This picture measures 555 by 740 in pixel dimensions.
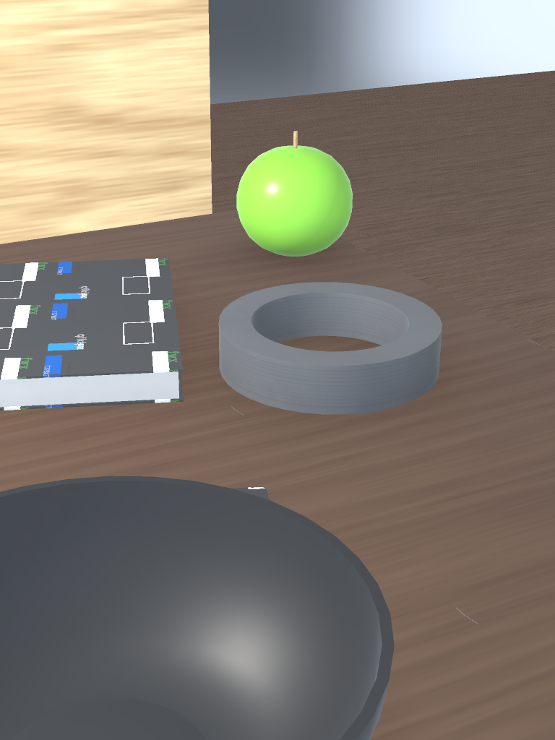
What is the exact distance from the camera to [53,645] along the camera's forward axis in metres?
0.347

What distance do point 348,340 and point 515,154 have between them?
13.272 ft

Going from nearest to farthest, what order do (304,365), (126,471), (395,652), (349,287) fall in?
(395,652) < (126,471) < (304,365) < (349,287)

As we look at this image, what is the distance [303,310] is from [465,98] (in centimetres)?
508.9

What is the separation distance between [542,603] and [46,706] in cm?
16.6

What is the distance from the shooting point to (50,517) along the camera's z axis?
13.92 inches

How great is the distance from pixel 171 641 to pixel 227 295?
0.327 metres

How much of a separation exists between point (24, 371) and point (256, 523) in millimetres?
207

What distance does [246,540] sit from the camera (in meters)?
0.348

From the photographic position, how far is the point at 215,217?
787 mm

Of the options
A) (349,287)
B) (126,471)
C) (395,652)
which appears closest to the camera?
(395,652)

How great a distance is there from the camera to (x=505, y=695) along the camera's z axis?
1.129 feet

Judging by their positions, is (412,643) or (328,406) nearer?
(412,643)

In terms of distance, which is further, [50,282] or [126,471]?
[50,282]

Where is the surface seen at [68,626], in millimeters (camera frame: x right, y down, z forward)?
(-64, 78, 350)

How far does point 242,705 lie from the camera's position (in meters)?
0.329

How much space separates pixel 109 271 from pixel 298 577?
339 mm

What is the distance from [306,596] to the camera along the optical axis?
333 millimetres

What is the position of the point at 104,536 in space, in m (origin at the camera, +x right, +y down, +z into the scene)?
(-0.054, 0.052, 0.358)

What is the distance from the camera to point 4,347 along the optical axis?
0.540 metres

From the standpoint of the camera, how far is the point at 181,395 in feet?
1.735

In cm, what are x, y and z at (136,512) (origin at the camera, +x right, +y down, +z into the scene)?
(-4.4, 4.4, 35.7)

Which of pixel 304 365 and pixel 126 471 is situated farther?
pixel 304 365
